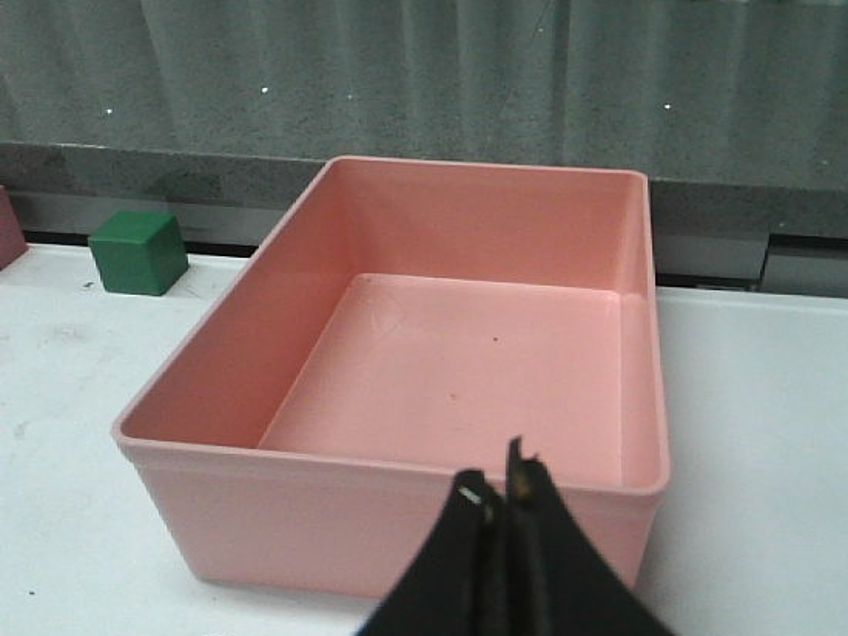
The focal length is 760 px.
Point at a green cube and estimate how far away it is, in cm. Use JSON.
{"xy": [139, 249], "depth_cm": 57.8}
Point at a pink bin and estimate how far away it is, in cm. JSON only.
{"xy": [434, 312], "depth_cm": 57.4}
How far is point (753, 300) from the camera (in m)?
0.59
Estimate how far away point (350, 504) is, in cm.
32.6
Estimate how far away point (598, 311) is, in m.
0.58
